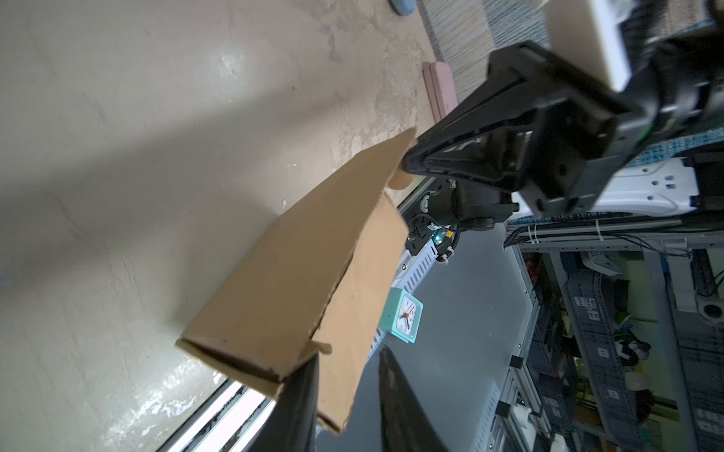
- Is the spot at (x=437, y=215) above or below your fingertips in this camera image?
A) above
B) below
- A
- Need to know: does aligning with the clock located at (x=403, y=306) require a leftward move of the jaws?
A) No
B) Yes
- A
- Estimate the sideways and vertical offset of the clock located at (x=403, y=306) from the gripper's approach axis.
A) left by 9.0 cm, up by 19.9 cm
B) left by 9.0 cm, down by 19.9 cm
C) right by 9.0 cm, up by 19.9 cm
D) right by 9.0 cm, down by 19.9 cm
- D
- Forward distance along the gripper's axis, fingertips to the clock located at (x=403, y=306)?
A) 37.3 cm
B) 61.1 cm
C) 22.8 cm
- C
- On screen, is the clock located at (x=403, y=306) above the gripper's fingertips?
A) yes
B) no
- A
